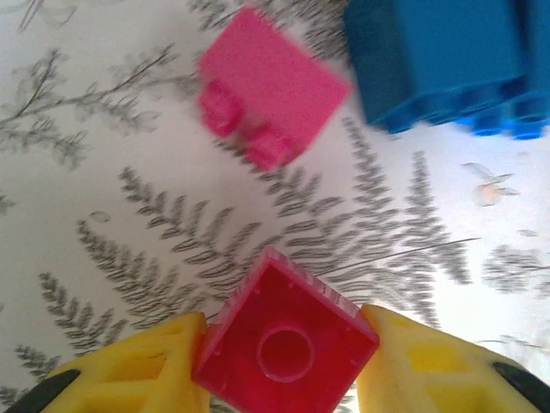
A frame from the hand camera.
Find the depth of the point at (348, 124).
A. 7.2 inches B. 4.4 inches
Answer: B.
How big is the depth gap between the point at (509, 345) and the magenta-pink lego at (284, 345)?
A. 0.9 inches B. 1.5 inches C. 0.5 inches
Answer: B.
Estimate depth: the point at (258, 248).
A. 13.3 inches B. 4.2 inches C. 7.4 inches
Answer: B.
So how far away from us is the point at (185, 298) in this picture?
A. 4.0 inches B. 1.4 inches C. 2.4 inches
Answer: A.
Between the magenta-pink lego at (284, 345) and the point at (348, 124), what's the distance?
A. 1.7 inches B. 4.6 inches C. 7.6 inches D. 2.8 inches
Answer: D.
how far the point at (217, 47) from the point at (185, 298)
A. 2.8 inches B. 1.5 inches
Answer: A.
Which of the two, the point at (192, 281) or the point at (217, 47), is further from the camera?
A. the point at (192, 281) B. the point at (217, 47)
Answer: A.
